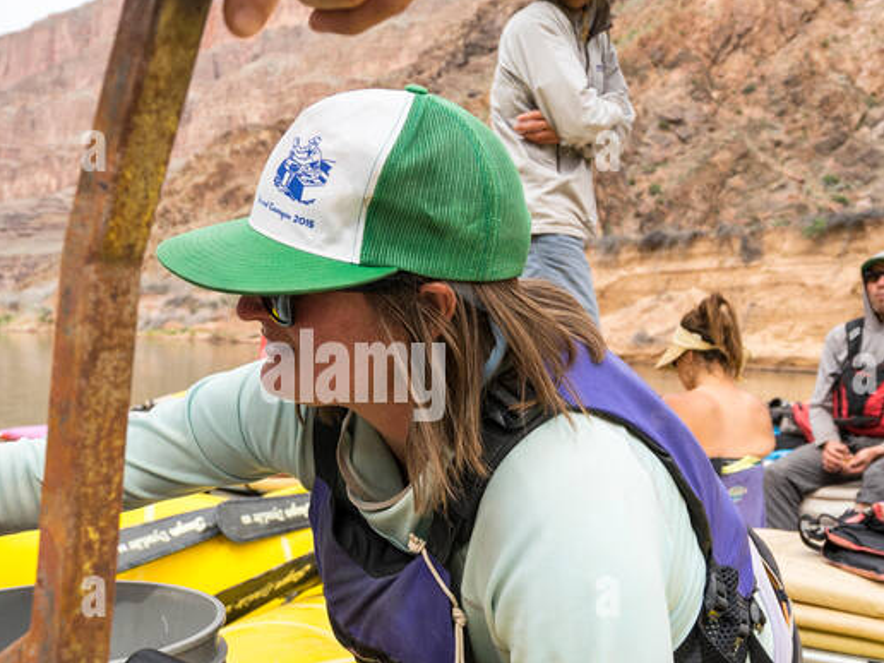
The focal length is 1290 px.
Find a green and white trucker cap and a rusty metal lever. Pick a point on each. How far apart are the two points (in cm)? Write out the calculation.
Green and white trucker cap: at (369, 204), depth ~ 88.5 cm
Rusty metal lever: at (71, 437), depth ~ 67.5 cm
Difference across the image ~ 22.8 cm
Depth difference = 88.5 - 67.5 = 21.0 cm
Total distance = sqrt(difference across the image**2 + depth difference**2) = sqrt(22.8**2 + 21.0**2) = 31.0 cm
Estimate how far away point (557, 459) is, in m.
0.885
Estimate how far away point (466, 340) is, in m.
0.913
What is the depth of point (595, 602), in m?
0.830
